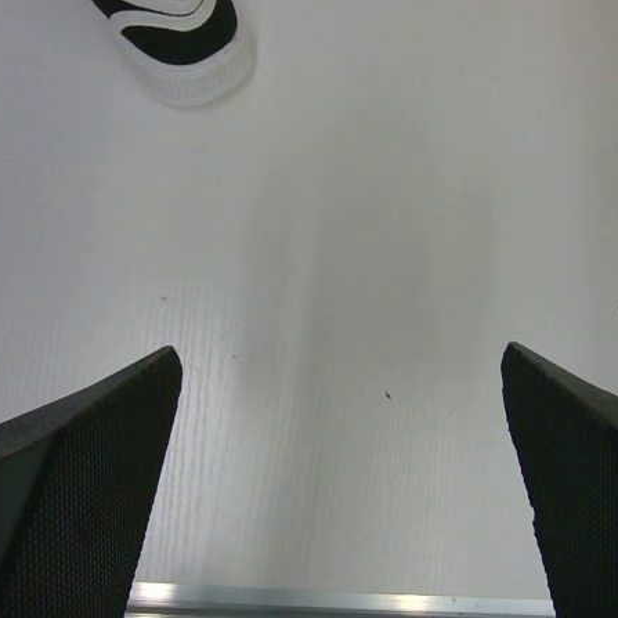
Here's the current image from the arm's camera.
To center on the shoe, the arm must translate left.
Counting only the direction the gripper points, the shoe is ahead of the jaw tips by 0.22 m.
